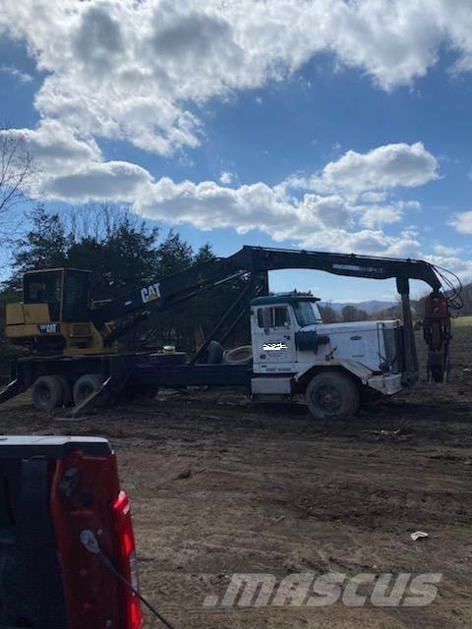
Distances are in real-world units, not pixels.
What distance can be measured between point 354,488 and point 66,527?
550cm

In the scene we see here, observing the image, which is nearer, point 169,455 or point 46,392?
point 169,455

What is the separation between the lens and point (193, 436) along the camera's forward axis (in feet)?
37.6

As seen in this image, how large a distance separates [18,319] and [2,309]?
15.5 m

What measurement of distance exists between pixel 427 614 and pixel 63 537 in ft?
9.51

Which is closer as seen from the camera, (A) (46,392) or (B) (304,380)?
(B) (304,380)

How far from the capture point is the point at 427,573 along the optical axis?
15.8 feet

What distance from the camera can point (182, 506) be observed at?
22.6ft

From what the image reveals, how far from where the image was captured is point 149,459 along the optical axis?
957cm

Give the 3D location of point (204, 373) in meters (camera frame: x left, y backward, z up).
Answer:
(0.81, -14.94, -1.51)

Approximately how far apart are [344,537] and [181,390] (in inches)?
493

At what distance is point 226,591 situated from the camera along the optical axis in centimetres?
457

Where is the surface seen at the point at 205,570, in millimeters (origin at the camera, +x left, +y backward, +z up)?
(263, -4992, -2175)

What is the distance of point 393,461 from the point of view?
29.1ft

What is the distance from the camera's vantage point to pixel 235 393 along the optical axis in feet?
56.8

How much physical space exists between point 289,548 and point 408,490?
244 cm

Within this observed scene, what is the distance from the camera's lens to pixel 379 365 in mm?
12703

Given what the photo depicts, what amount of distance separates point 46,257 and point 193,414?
25836mm

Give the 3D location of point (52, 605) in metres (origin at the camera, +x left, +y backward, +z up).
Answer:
(0.79, -2.53, -1.25)

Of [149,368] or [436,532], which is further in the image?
[149,368]

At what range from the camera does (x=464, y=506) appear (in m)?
6.60

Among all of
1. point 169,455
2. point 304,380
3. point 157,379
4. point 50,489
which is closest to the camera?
point 50,489

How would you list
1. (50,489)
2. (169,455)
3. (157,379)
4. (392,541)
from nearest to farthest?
(50,489) < (392,541) < (169,455) < (157,379)
